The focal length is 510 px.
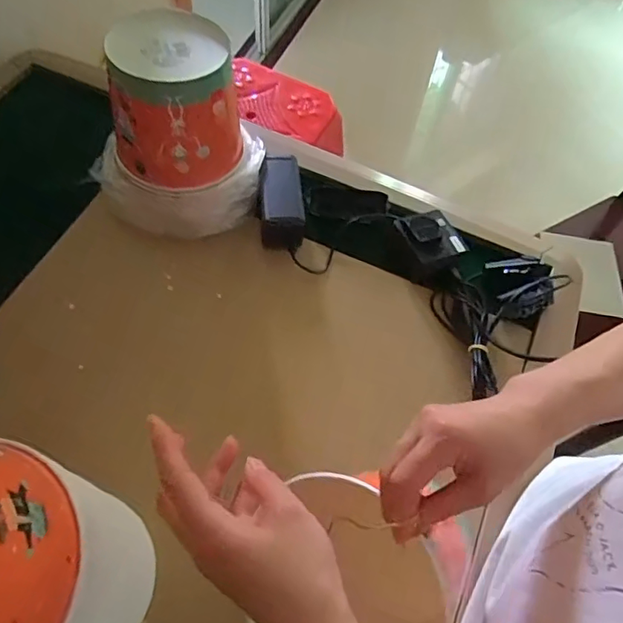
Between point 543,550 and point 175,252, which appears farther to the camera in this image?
point 175,252

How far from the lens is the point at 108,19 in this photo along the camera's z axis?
1297 millimetres

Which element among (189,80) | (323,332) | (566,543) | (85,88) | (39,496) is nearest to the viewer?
(39,496)

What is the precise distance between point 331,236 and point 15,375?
1.348 feet

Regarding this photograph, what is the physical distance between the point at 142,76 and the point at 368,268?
1.106ft

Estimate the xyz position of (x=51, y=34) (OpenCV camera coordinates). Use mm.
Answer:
(-664, -708, 1314)

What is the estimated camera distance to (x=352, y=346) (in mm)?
640

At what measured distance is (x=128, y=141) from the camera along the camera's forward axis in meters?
0.586

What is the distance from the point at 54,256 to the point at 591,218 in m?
1.161

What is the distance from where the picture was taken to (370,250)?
2.205ft

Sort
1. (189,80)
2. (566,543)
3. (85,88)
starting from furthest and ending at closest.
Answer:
(85,88), (189,80), (566,543)

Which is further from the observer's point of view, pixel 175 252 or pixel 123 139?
pixel 175 252

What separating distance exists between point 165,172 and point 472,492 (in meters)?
0.481

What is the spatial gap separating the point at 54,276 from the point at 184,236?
0.532ft

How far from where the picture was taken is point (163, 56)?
0.554 metres

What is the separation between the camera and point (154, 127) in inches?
22.19

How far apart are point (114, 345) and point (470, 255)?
0.459m

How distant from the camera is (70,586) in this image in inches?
11.52

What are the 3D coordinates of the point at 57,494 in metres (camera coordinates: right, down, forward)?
(-0.154, 0.111, 0.311)

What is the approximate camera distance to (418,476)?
1.035ft

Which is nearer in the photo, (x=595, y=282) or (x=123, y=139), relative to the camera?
(x=123, y=139)

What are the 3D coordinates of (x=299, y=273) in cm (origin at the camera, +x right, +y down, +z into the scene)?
(-1.5, -4.9, 65.5)

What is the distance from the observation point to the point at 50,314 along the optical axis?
61.0 cm
